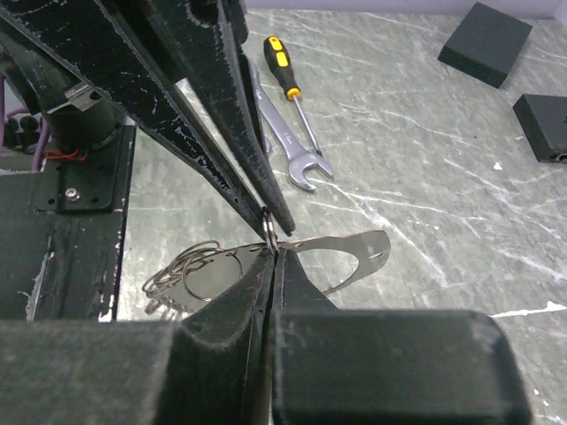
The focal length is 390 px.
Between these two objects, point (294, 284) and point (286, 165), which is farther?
point (286, 165)

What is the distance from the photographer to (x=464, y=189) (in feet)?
1.46

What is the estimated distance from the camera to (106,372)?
0.03 meters

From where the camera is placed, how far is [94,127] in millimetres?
391

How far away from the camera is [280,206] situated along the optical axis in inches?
5.35

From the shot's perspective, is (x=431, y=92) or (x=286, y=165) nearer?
(x=286, y=165)

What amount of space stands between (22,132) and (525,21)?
78.8 centimetres

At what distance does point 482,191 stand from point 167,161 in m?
0.36

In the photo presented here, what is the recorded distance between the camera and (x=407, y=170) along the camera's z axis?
17.77 inches

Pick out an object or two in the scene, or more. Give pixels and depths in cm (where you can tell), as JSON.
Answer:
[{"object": "silver wrench", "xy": [288, 142], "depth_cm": 44.7}, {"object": "yellow-and-black screwdriver", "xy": [283, 80], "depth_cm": 49.1}, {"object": "large cut-out", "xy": [354, 252]}]

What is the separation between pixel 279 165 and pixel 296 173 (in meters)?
0.03

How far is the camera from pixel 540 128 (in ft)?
1.57

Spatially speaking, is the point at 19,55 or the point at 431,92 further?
the point at 431,92

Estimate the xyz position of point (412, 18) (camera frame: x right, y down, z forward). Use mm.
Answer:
(214, -322, 625)

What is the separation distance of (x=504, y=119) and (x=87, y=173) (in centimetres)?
52.5

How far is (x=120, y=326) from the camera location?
0.112 ft

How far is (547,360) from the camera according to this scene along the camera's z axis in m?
0.35

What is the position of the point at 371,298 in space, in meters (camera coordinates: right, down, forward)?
(0.084, 0.082, 0.364)
